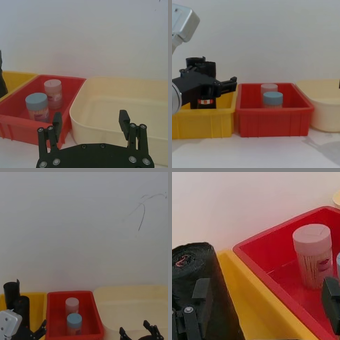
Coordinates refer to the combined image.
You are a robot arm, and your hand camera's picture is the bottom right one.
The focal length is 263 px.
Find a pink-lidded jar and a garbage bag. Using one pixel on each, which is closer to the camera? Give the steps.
Pink-lidded jar: pixel (313, 257), depth: about 32.9 cm
Garbage bag: pixel (183, 279), depth: about 17.6 cm
Depths: 17.6 < 32.9
Closer to the camera: garbage bag
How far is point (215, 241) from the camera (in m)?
0.453
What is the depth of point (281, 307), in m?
0.258
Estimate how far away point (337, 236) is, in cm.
41.2
